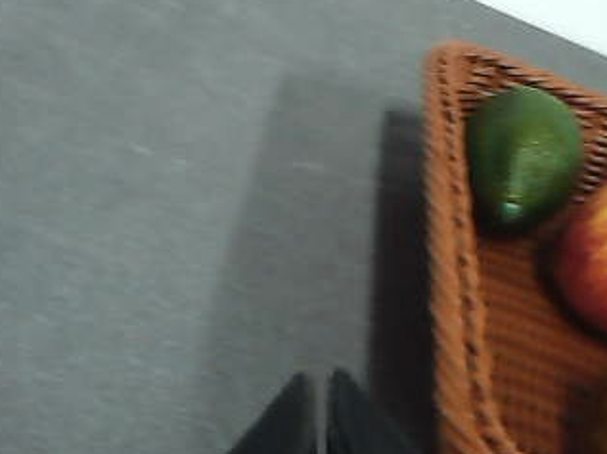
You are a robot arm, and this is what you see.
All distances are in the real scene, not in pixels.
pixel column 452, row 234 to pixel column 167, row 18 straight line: 0.25 metres
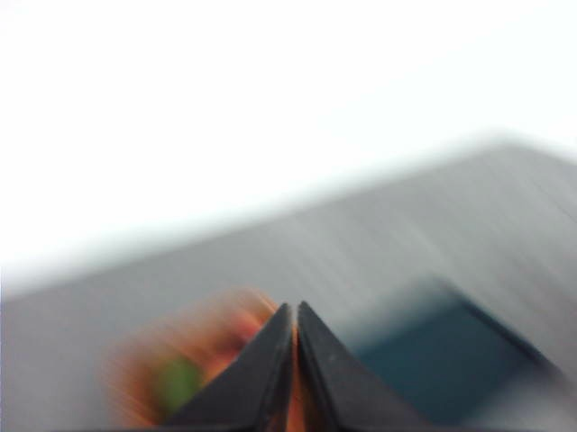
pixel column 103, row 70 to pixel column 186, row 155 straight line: 0.18 metres
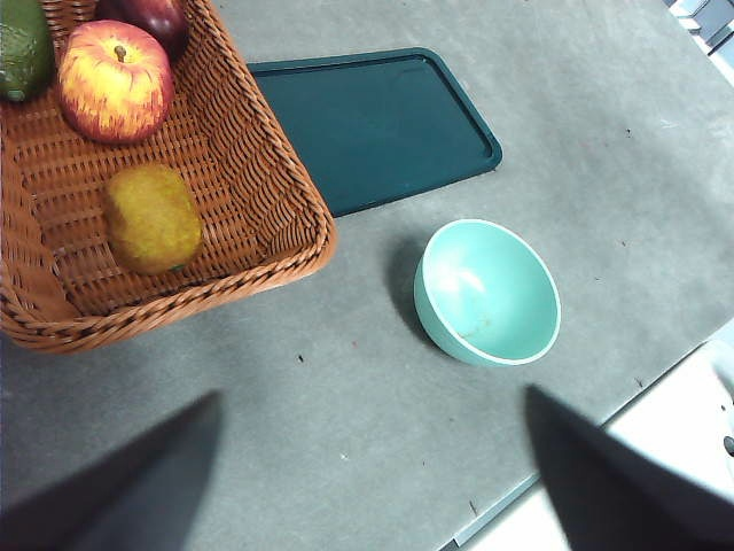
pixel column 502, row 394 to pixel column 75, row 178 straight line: 0.35 metres
